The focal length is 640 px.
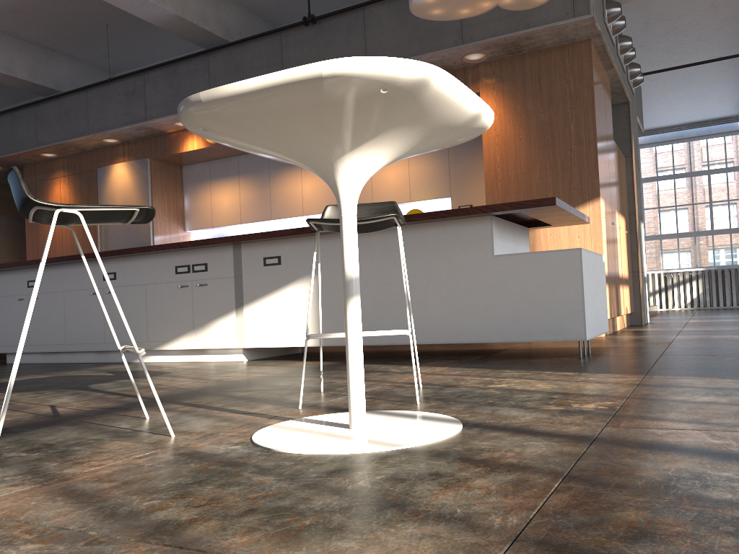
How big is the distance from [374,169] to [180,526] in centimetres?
115

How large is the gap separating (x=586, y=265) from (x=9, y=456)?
3.15 metres

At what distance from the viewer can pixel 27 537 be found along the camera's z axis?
110 cm

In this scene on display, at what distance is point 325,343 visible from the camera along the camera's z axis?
4.58m

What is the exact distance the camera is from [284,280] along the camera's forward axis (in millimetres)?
4739

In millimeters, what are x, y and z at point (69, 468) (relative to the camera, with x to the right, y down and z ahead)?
(-817, 444, 1598)

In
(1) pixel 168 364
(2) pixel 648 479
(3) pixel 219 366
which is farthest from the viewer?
(1) pixel 168 364

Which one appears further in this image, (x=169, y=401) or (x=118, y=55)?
(x=118, y=55)

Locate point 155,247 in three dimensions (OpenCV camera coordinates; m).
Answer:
(-1.95, -0.35, 5.16)

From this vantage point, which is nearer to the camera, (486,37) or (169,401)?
(169,401)

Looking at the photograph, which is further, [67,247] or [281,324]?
[67,247]

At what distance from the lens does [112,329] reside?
2.27 meters

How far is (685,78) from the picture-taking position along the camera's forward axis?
1079 cm

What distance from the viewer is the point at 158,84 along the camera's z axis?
7.52 metres

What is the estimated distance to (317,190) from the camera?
306 inches

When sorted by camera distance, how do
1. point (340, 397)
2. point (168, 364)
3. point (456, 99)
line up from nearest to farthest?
point (456, 99), point (340, 397), point (168, 364)

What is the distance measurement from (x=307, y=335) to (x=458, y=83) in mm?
1201

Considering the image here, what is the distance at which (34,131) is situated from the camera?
8.53 m

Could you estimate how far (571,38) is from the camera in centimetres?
579

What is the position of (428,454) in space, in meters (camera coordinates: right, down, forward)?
(0.08, 0.40, 1.55)

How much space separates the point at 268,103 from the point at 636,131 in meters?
7.69

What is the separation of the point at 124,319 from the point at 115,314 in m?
3.94

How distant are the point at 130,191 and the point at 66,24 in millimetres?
2076
